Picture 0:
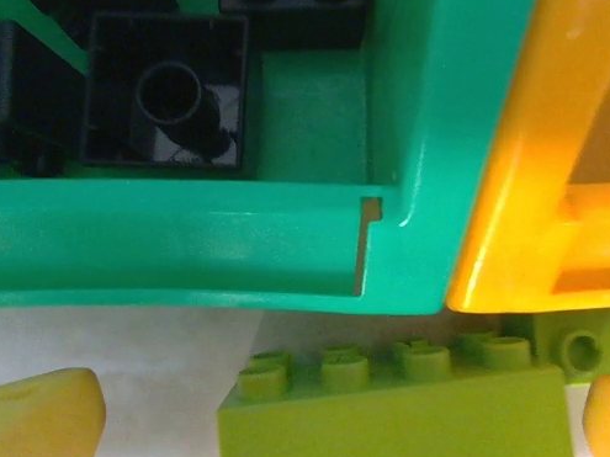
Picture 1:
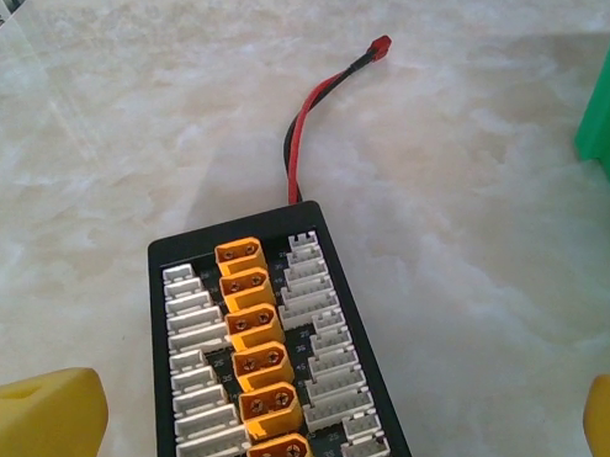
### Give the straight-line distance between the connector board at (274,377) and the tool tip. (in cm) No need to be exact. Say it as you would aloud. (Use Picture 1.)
Five centimetres.

